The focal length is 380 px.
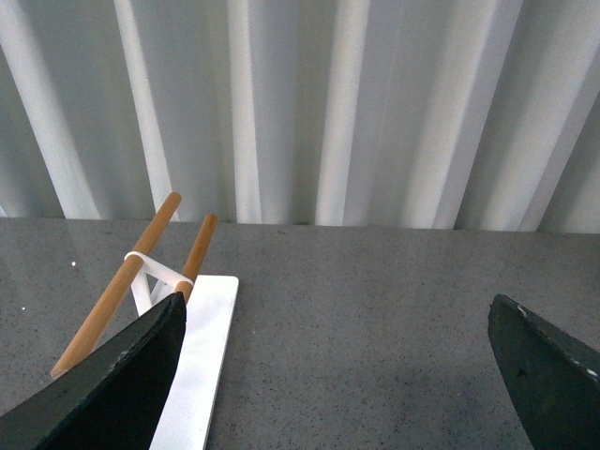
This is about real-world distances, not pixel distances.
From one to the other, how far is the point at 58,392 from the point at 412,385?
1.280 ft

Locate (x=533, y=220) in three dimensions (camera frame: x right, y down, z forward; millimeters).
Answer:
(425, -19, 675)

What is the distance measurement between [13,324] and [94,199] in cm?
25.5

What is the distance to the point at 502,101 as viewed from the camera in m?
0.585

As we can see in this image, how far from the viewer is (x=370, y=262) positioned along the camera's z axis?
57.9cm

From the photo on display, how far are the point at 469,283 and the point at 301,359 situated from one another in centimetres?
28.7

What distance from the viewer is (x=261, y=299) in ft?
1.633

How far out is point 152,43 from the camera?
0.494m

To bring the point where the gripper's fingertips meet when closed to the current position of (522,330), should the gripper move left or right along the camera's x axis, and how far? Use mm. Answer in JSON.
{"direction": "right", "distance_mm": 43}

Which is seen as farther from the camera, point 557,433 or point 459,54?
point 459,54

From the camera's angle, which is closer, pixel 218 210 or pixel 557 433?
pixel 557 433

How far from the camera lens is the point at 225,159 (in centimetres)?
64.4

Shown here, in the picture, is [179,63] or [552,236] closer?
[179,63]

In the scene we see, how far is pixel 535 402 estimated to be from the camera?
83 mm

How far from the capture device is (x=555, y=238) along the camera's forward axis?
66.7cm

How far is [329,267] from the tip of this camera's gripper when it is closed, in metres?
0.466

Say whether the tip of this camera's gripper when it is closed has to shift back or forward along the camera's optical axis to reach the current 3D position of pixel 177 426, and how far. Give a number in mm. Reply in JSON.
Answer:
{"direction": "forward", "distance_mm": 238}

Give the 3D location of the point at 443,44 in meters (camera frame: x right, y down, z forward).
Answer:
(0.203, -0.263, 0.524)

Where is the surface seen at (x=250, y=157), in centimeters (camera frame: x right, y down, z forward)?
(-7.7, -11.6, 59.2)

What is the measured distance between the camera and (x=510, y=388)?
0.091 metres

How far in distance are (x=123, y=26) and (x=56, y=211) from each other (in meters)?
0.383

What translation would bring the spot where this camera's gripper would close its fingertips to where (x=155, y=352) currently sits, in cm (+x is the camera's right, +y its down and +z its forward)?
(-4.1, 0.5, -2.0)

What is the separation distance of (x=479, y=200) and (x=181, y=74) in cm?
55.5

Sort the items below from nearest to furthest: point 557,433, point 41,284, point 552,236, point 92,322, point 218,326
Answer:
point 557,433
point 92,322
point 218,326
point 41,284
point 552,236

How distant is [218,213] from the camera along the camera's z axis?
2.307ft

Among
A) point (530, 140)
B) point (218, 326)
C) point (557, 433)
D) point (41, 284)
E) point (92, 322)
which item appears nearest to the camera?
point (557, 433)

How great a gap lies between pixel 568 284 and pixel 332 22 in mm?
512
